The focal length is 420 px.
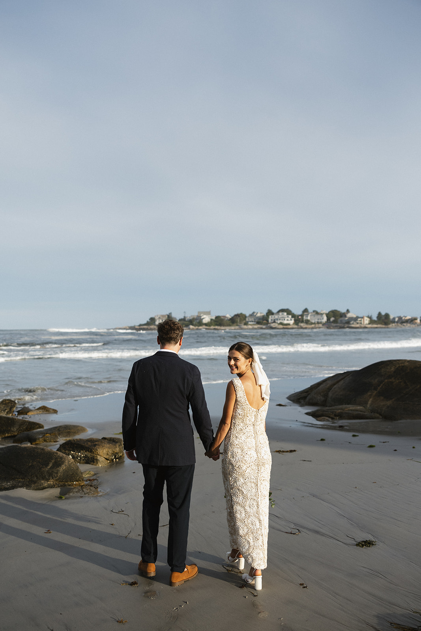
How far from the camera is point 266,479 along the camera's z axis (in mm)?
3414

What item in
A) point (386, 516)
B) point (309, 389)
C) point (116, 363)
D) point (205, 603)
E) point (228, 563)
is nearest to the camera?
point (205, 603)

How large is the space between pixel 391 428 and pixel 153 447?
716 centimetres

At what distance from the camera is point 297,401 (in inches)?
502

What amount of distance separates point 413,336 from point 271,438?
60.2 m

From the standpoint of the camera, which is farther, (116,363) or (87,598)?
(116,363)

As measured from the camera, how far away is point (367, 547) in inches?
152

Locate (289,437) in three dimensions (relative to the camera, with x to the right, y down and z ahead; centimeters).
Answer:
(156, 241, 840)

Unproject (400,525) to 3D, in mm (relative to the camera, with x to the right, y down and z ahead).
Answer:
(1921, 2123, 4297)

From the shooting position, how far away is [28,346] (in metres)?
43.4

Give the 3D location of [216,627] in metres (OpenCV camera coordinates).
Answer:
(0.04, 2.08, 2.83)

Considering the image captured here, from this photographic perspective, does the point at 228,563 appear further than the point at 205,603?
Yes

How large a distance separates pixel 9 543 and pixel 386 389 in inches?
353

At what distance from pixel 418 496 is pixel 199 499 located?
2.59 m

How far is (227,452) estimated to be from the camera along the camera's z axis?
11.1 feet

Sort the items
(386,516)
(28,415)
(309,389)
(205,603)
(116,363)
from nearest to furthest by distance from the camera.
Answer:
1. (205,603)
2. (386,516)
3. (28,415)
4. (309,389)
5. (116,363)

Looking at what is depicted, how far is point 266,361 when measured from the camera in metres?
25.7

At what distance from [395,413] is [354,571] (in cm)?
702

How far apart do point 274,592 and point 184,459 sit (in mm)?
1195

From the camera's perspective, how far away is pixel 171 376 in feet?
11.0

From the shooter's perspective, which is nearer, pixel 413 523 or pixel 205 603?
pixel 205 603

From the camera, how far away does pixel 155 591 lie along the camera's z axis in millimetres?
3248

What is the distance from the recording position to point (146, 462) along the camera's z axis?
3.35 m
